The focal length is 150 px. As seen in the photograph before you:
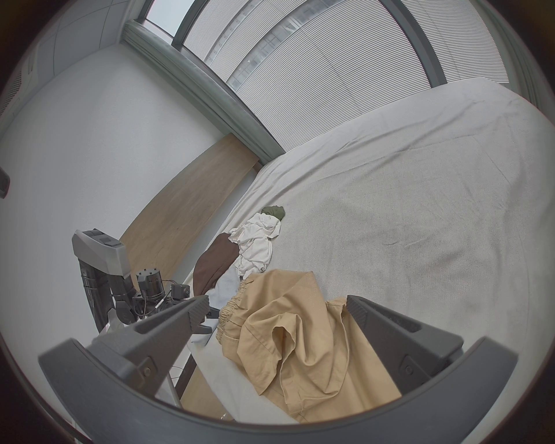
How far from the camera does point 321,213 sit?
42.6 centimetres

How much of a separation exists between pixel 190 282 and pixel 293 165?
2.974ft

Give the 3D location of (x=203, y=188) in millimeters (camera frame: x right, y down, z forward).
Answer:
(-542, -252, 1030)

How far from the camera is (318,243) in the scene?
0.363 meters

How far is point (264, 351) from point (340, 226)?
1.013 feet

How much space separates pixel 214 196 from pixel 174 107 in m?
0.949

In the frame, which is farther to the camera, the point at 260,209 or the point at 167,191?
the point at 167,191

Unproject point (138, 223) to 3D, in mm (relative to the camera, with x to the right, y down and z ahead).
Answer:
(-845, 6, 711)

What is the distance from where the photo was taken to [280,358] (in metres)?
0.188

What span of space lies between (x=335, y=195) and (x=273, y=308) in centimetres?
35.2

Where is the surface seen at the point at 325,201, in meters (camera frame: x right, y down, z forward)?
(0.149, -0.066, 0.451)

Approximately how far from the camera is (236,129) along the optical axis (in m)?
1.189

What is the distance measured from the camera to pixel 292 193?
630 millimetres

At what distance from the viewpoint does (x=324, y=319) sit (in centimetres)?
19.0

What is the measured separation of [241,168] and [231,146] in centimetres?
24.2

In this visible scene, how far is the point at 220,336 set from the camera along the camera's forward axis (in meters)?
0.265

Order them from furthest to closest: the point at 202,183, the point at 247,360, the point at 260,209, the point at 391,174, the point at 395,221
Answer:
the point at 202,183 → the point at 260,209 → the point at 391,174 → the point at 395,221 → the point at 247,360

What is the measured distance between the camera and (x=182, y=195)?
0.920 metres

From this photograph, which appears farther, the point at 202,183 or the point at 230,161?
the point at 230,161

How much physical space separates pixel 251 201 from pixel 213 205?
1.054 feet

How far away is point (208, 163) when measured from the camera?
108.5 centimetres

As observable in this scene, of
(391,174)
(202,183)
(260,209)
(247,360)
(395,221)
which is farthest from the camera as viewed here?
(202,183)

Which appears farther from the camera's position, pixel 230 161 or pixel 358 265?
pixel 230 161
